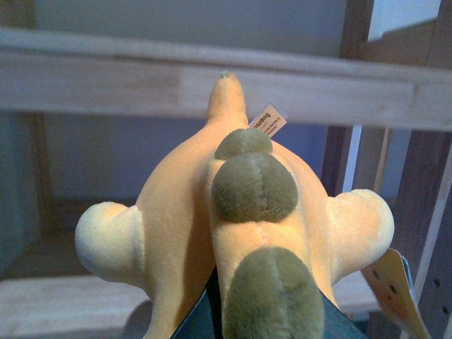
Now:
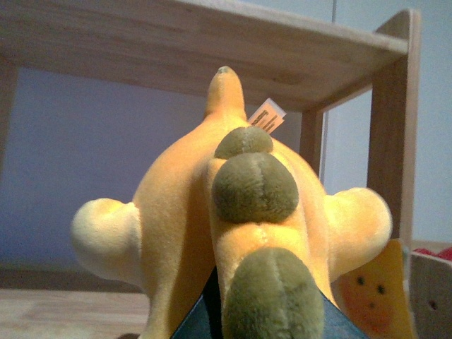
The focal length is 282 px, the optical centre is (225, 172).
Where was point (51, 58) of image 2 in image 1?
out of view
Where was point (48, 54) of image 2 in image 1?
out of view
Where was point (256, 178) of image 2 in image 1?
moved
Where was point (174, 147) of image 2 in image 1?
moved
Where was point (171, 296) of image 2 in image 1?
moved
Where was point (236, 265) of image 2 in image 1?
on the gripper
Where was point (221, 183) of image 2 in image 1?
moved
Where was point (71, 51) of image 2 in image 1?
out of view
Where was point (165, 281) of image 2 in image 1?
moved
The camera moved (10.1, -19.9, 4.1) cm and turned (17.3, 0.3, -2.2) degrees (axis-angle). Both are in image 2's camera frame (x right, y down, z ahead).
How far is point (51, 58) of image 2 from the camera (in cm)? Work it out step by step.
Same point in image 1: out of view, so can't triangulate
Depth ≈ 43.6 cm
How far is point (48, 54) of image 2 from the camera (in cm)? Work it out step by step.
Same point in image 1: out of view, so can't triangulate
Depth ≈ 42.3 cm
